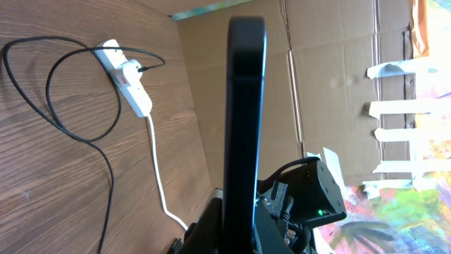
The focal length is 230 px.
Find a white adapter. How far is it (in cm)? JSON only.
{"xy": [122, 68], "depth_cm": 52.6}
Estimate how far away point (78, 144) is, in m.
0.44
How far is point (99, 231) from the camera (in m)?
0.46
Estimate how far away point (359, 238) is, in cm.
103.5
